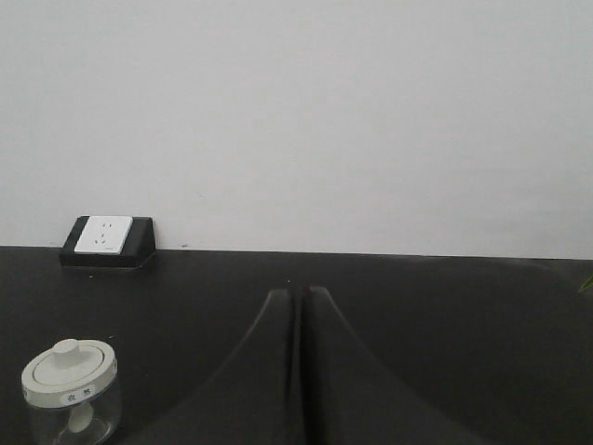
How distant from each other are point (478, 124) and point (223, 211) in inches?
19.46

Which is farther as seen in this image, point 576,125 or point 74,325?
point 576,125

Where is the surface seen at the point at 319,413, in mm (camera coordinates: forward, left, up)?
(74, -4, -30)

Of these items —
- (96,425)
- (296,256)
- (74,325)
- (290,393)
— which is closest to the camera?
(290,393)

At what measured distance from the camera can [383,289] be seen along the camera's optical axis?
75.4 cm

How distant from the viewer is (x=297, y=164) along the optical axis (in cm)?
85.0

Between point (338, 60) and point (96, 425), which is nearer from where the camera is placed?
point (96, 425)

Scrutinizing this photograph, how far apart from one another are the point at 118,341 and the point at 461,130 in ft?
2.116

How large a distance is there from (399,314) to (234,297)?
256 mm

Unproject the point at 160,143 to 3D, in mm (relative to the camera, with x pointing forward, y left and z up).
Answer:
(854, 253, 147)

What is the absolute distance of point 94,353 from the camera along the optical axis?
45.4cm

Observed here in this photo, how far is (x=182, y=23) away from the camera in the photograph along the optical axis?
772 millimetres

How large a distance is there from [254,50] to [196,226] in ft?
1.160

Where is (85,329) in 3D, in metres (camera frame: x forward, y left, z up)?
(0.648, 0.293, -0.148)

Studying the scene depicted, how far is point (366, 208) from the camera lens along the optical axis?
0.873 m

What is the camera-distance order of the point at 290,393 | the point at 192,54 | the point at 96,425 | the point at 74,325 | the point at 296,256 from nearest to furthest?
the point at 290,393
the point at 96,425
the point at 74,325
the point at 192,54
the point at 296,256

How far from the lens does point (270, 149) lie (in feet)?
2.767

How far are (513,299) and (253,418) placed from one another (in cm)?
75.1

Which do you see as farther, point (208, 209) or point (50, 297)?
point (208, 209)

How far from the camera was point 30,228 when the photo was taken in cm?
93.6

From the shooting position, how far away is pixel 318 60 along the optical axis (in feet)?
2.556

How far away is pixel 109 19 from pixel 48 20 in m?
0.108

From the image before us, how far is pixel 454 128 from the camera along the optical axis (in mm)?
806
